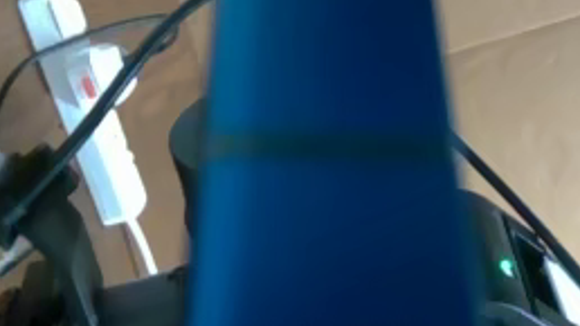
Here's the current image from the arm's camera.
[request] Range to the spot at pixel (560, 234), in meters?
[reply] roughly 0.996 m
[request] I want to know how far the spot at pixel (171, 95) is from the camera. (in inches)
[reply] roughly 34.8 in
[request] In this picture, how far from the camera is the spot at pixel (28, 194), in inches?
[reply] roughly 10.7 in
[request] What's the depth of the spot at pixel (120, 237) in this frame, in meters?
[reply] roughly 0.657 m
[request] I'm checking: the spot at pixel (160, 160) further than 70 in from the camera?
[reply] no
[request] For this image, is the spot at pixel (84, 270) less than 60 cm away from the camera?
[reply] yes
